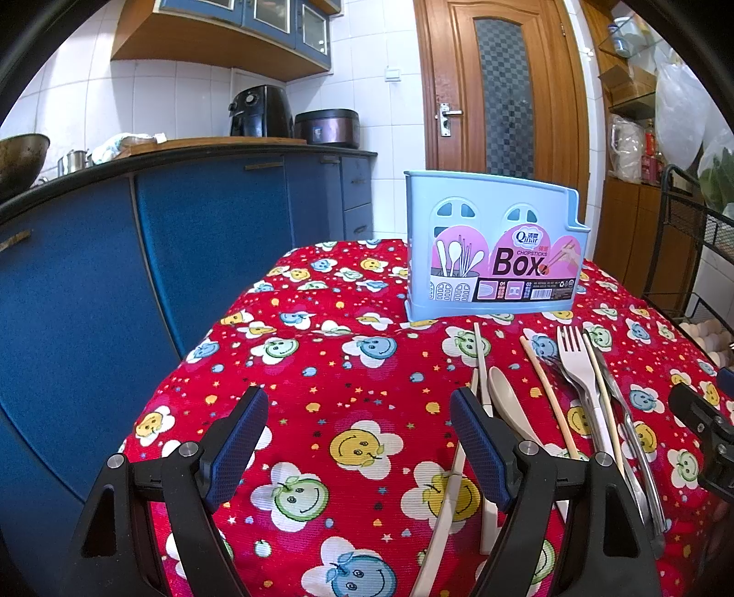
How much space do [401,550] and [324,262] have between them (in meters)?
0.381

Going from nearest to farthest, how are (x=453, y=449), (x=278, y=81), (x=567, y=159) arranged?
(x=453, y=449) → (x=567, y=159) → (x=278, y=81)

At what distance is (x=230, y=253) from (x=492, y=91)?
4.494 feet

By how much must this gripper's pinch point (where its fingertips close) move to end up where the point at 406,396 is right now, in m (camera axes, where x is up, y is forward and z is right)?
(-0.018, 0.049, 0.029)

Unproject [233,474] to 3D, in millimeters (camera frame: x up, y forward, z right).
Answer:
(-50, 73, -40)

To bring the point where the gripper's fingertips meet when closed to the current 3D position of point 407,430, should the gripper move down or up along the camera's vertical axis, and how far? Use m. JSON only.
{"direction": "down", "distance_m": 0.032}

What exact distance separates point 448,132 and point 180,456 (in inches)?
58.47

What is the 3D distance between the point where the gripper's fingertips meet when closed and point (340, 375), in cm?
6.4

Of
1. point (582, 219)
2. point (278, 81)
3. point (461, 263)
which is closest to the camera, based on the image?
point (461, 263)

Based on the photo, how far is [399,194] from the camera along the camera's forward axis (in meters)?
1.391

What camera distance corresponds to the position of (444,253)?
8.94 inches

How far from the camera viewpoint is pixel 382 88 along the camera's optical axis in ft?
3.677

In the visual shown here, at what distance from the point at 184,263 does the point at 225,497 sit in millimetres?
535

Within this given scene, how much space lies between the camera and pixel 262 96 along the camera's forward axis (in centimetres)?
74.6

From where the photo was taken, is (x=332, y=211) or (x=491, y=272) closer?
(x=491, y=272)

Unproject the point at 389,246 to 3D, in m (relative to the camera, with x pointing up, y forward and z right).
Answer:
(0.114, 0.461, 0.047)

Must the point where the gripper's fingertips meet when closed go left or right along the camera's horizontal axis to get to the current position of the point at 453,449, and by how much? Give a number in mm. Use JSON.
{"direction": "right", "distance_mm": 51}

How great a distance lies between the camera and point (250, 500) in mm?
112

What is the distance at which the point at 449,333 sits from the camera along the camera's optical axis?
21.8 centimetres

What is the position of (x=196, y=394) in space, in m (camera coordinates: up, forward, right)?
(-0.058, 0.176, -0.121)

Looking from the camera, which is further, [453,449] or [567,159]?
[567,159]

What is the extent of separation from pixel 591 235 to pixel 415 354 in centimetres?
150.6

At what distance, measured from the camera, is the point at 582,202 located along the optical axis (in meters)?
1.033

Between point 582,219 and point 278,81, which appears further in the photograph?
point 278,81

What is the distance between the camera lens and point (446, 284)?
24.1 cm

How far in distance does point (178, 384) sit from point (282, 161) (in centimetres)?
70.4

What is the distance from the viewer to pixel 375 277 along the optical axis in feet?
1.224
